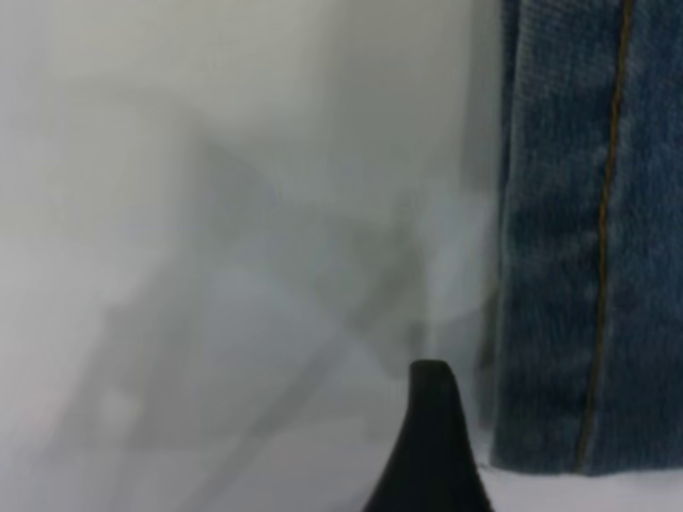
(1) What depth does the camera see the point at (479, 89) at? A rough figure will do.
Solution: The camera is 5 in from the point at (479, 89).
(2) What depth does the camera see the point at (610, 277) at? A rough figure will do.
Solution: The camera is 4 in from the point at (610, 277).
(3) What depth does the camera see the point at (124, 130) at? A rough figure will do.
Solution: The camera is 4 in from the point at (124, 130).
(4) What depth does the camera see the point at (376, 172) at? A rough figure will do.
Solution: The camera is 5 in from the point at (376, 172).
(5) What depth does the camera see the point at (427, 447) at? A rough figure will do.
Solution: The camera is 4 in from the point at (427, 447).
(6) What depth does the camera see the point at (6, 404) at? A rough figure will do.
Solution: The camera is 5 in from the point at (6, 404).
